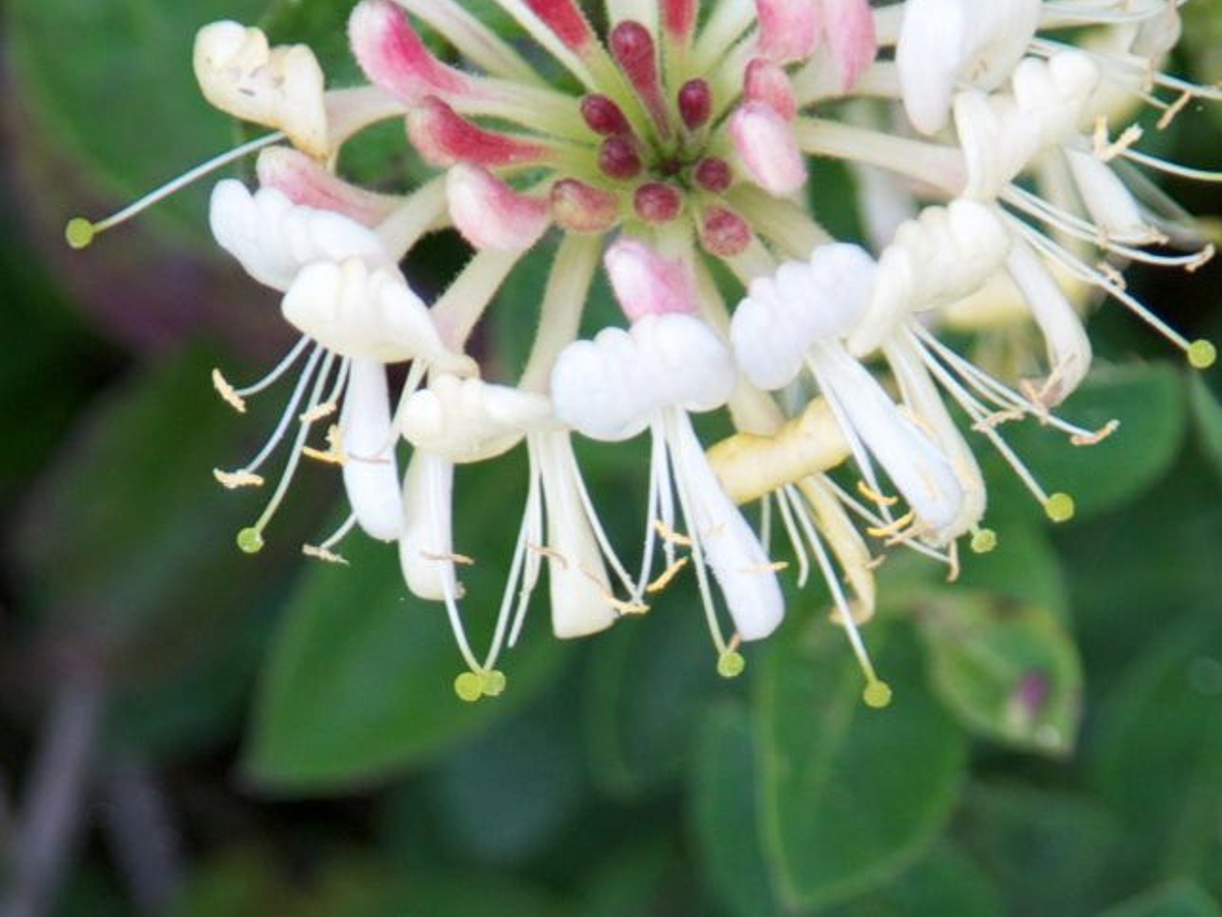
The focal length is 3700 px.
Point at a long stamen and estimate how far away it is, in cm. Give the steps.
Position in the image: (164, 190)
Opposite edges: (67, 240), (279, 131)
Size in pixels = √((279 − 67)² + (240 − 131)²) = 238 px
Physical size ≈ 1.4 cm
Distance from the camera = focal length × physical size ÷ size in pixels = 3700 × 1.4 ÷ 238 = 21.8 cm
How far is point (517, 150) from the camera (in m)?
0.217
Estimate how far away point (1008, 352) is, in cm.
25.6
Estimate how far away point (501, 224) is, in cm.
21.2
